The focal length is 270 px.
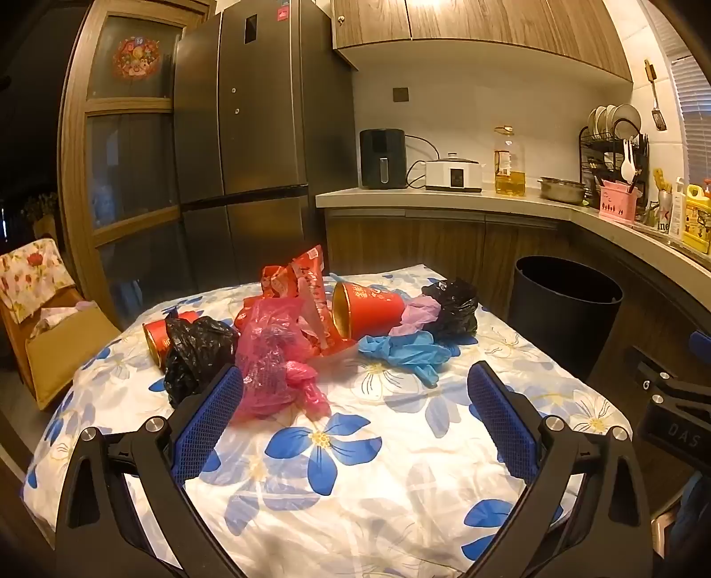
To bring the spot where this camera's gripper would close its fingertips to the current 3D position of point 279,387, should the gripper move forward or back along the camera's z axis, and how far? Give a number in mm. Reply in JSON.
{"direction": "forward", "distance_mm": 92}

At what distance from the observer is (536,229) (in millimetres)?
812

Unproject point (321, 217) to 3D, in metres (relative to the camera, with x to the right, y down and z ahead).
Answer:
(-0.129, -0.291, 1.059)

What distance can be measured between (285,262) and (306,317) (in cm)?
80.1

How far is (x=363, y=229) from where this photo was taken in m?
1.029

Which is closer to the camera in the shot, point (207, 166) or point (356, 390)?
point (356, 390)

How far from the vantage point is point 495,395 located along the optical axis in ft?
0.256

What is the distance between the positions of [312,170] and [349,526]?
41.35 inches

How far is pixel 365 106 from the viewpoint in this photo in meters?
1.292

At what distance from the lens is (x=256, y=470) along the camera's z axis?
0.188m

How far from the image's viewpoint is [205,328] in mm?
286

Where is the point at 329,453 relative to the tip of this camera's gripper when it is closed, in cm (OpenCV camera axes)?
(-2.1, 11.0, 8.4)

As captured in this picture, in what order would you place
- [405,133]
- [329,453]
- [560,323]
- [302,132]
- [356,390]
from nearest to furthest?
1. [329,453]
2. [356,390]
3. [560,323]
4. [302,132]
5. [405,133]

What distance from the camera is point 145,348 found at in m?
0.337

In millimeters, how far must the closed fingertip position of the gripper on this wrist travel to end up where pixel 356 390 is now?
176

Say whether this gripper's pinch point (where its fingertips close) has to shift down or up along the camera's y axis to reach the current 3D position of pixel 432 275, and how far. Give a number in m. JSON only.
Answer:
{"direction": "up", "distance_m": 0.070}

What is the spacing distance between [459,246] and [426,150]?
68.4cm

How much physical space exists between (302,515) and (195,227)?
1292mm

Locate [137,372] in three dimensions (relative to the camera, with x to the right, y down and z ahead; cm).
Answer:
(-29.9, 11.4, 28.0)

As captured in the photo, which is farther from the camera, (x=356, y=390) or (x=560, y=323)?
(x=560, y=323)

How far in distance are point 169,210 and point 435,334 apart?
1.354 m

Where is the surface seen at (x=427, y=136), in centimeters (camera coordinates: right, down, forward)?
(39.3, -82.1, 126.6)

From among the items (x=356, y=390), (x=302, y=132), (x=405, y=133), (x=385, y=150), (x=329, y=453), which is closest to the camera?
(x=329, y=453)

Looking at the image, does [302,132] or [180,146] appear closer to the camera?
[302,132]

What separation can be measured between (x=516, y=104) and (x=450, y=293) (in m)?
1.429

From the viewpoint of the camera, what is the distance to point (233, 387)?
9.6 cm

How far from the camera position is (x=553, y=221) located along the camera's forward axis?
77.6 centimetres
